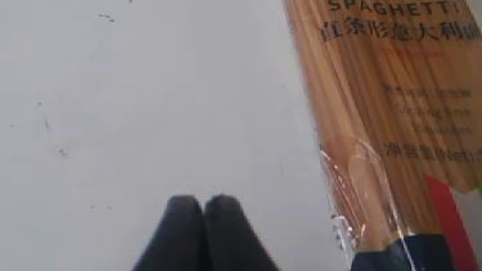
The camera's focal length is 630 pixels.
how much do we translate the arm in the plane at right angles to the fingers to target the spaghetti packet at x=473, y=269
Round it.
Right 7 cm and down 3 cm.

If we only count the gripper's forward direction, how far is the spaghetti packet at x=473, y=269 from the fingertips? Round it.
3 cm.

